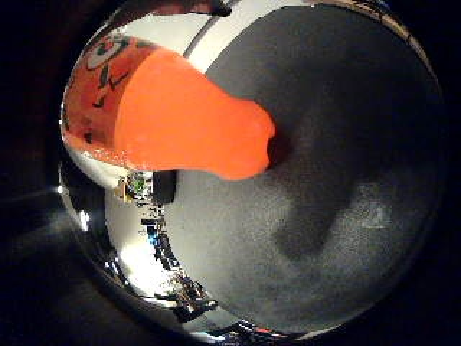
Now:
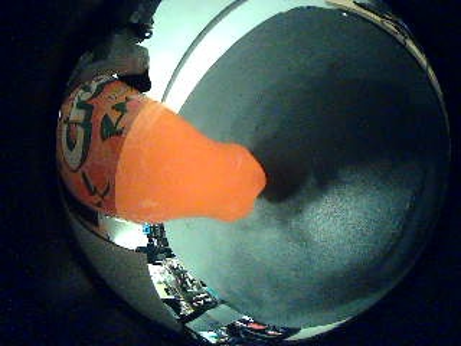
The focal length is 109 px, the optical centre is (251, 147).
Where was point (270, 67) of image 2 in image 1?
[241, 71]
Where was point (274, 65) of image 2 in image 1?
[244, 69]
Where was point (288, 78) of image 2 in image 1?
[252, 78]
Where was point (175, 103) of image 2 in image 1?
hidden
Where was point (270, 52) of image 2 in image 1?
[243, 58]
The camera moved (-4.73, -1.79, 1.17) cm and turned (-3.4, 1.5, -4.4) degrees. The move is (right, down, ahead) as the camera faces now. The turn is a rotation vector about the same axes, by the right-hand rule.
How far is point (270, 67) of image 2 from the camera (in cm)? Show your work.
Match in image 1: (241, 71)
Lens distortion: too large to triangulate
Depth ~ 17.0 cm
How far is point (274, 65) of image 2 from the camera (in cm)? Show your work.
Match in image 1: (244, 69)
Lens distortion: too large to triangulate
Depth ~ 16.3 cm
